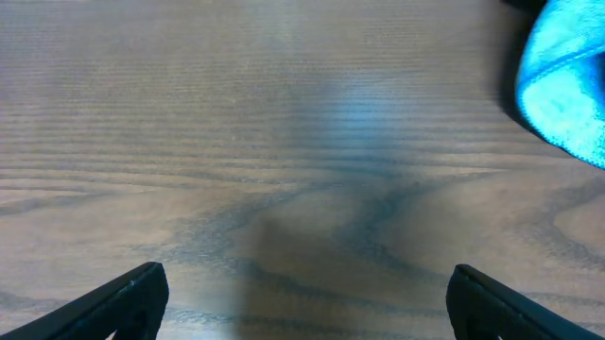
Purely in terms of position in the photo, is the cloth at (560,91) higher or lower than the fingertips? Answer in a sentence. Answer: In the photo, the cloth at (560,91) appears higher than the fingertips.
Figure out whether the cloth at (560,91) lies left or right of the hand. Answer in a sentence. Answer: In this image, the cloth at (560,91) sits on the gripper's right.
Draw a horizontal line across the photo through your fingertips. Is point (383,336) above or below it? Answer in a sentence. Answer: In the photo, point (383,336) is below the fingertips.
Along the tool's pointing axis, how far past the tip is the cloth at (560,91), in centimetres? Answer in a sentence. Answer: The forward offset of the cloth at (560,91) from the gripper's fingertips along the tool axis is 14.1 cm.
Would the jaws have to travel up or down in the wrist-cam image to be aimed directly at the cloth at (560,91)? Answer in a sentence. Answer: Judging by the wrist camera, the tool tip reaches alignment with the cloth at (560,91) by moving up.
